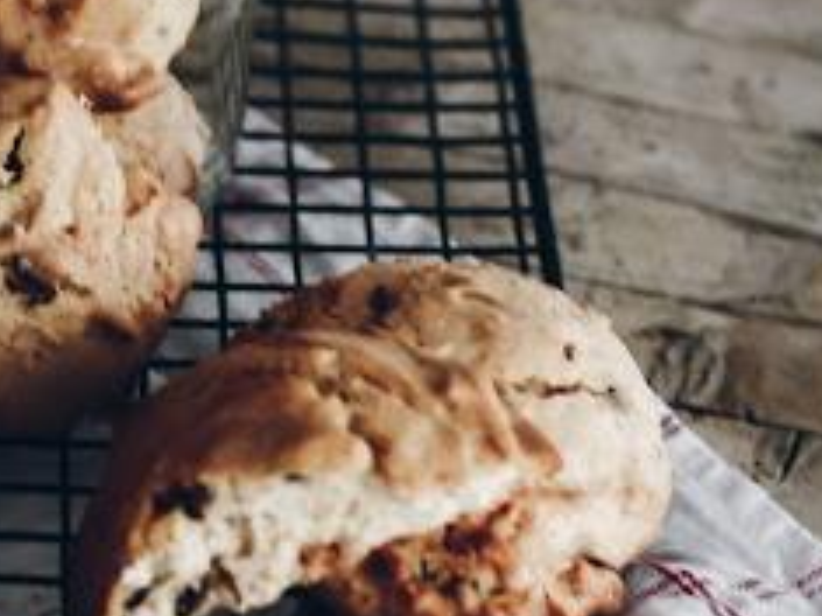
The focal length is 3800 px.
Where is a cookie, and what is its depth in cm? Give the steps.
Position in the image: (383, 467)
Endpoints: (82, 530), (655, 418)
Apparent size = sqrt((655 - 82)**2 + (530 - 418)**2) = 584 px
Actual size ~ 9.1 cm
Depth = focal length * actual size / apparent size = 3800 * 9.1 / 584 = 59.2 cm
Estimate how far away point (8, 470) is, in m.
0.656
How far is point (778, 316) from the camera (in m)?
0.732
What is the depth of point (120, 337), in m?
0.632
